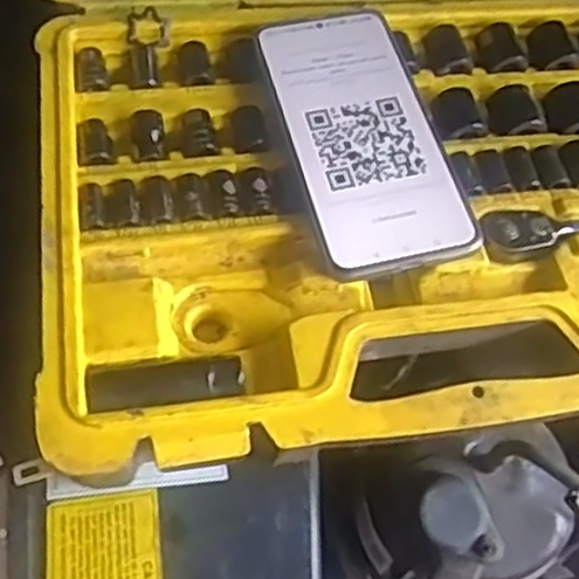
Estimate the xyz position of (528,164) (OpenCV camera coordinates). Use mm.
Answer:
(125, -66, 429)

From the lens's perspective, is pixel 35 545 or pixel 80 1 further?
pixel 80 1

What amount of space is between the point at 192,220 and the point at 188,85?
89 mm

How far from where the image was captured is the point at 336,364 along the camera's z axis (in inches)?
14.23

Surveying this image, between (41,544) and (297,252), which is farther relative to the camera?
(297,252)

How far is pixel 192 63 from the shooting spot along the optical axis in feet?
1.455

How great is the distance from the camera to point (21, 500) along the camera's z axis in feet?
1.195

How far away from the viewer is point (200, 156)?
1.367ft

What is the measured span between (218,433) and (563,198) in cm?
21.3

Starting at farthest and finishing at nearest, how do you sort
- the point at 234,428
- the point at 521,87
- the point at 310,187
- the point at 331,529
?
the point at 331,529
the point at 521,87
the point at 310,187
the point at 234,428

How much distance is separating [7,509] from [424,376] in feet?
0.908

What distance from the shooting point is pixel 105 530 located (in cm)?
36.1

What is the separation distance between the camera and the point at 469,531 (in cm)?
41.4

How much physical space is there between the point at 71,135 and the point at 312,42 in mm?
137

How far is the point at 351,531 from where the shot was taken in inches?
21.10

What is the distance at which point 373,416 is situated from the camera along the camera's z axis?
1.157 feet

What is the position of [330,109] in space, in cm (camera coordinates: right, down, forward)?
(2.1, -9.2, 41.7)

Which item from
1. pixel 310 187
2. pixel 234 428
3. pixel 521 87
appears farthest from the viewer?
pixel 521 87

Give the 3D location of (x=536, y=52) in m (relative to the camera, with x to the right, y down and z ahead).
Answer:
(0.147, -0.142, 0.482)

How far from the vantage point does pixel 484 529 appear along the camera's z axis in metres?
0.415

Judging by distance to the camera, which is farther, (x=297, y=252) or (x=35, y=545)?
(x=297, y=252)

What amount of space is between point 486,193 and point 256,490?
0.184 meters

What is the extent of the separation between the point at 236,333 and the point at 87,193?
9.9cm
